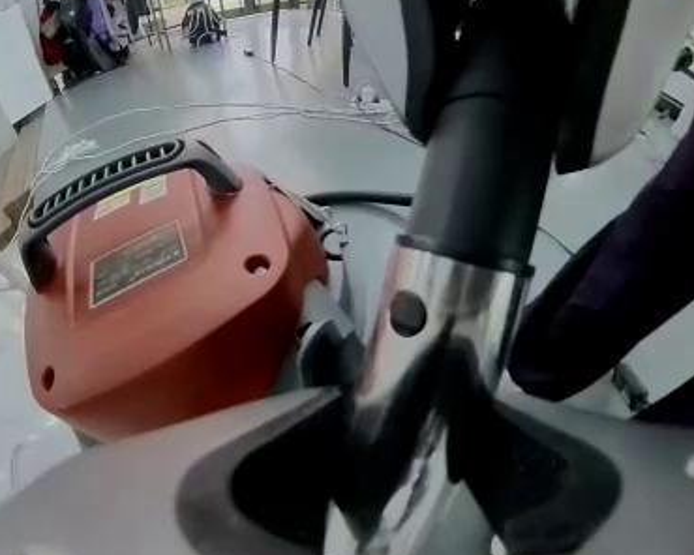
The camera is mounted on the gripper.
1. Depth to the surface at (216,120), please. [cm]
109.7
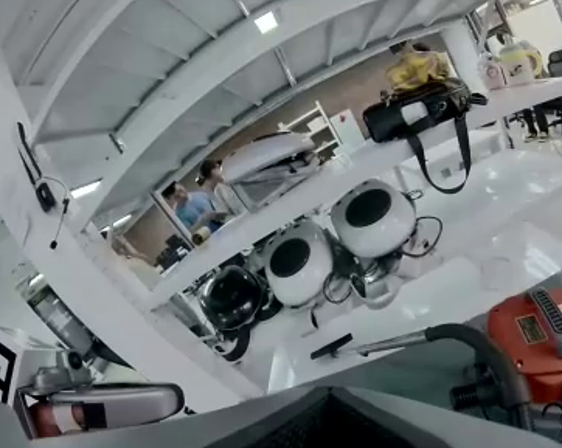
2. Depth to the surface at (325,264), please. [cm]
85.9
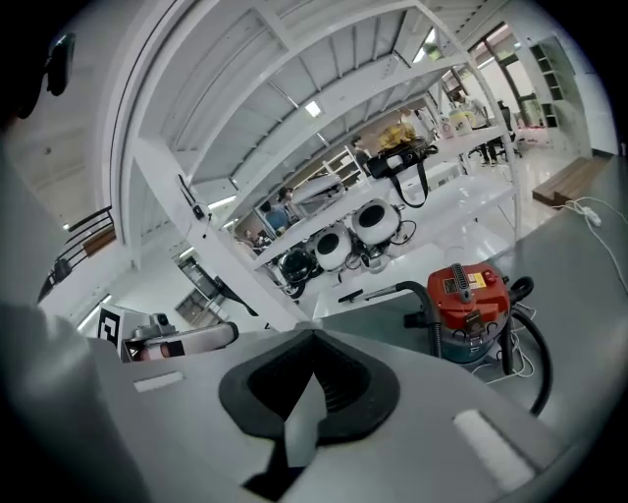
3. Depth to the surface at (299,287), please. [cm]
115.7
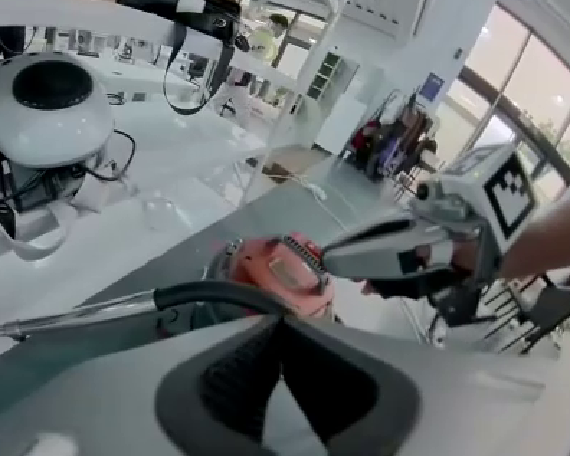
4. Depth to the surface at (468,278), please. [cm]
15.1
